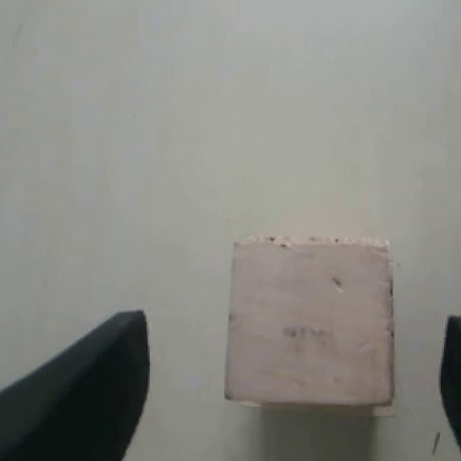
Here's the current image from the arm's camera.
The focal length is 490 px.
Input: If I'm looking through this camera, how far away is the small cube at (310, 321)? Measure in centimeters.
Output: About 12.3cm.
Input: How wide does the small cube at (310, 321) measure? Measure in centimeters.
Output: 4.1cm wide.
